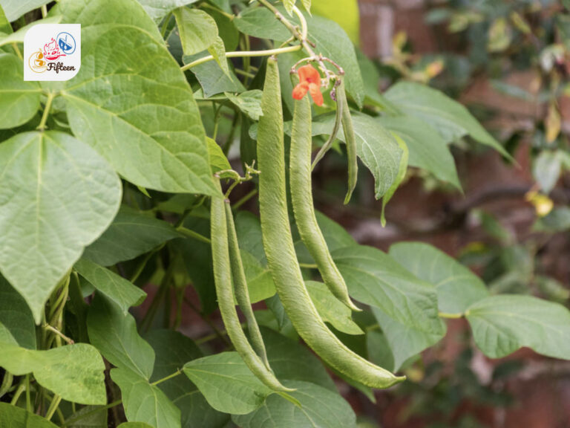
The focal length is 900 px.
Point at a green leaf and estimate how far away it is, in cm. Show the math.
Pixel: (138, 111)
Opposite edges: (84, 29), (196, 192)
Apparent span = sqrt((196 - 84)^2 + (192 - 29)^2) = 198 px
True span: about 11.2 cm
Depth = focal length * true span / apparent span = 900 * 11.2 / 198 = 50.9 cm
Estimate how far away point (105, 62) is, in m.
0.52
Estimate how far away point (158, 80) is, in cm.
50.9
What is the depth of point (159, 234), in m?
0.70
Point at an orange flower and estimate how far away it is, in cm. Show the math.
Pixel: (309, 85)
Opposite edges: (305, 65), (315, 103)
Apparent span = sqrt((315 - 305)^2 + (103 - 65)^2) = 39 px
True span: about 2.3 cm
Depth = focal length * true span / apparent span = 900 * 2.3 / 39 = 53.1 cm
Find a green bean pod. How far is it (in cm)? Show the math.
Pixel: (286, 249)
Opposite edges: (269, 59), (340, 371)
Apparent span = sqrt((340 - 269)^2 + (371 - 59)^2) = 320 px
True span: about 19.9 cm
Depth = focal length * true span / apparent span = 900 * 19.9 / 320 = 56.0 cm
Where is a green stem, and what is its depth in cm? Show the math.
Pixel: (244, 53)
Opposite edges: (180, 68), (302, 46)
Apparent span = sqrt((302 - 180)^2 + (68 - 46)^2) = 124 px
True span: about 7.9 cm
Depth = focal length * true span / apparent span = 900 * 7.9 / 124 = 57.3 cm
